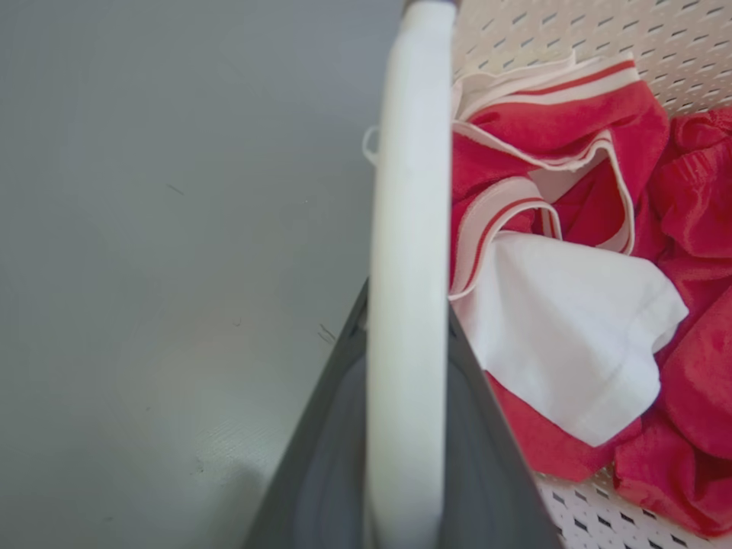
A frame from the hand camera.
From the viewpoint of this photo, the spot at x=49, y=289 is 195 mm away.
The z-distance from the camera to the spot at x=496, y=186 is 141 mm.
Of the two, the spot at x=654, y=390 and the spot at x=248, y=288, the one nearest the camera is the spot at x=654, y=390.
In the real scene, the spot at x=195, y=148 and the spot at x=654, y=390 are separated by 241 mm, point to point.
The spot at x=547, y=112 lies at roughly 131 mm from the camera.
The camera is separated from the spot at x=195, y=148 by 204 mm.
